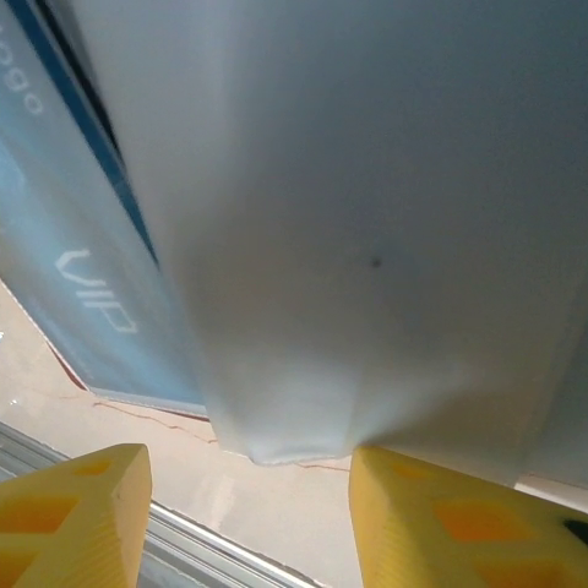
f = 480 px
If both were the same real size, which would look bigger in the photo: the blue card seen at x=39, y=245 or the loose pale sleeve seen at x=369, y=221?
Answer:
the loose pale sleeve
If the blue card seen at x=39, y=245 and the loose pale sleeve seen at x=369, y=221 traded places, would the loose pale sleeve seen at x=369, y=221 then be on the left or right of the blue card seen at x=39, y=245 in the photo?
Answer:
left
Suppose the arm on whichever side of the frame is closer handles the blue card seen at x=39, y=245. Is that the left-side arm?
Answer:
yes
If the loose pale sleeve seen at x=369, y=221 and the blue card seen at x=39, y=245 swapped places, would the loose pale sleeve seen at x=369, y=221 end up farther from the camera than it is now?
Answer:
yes
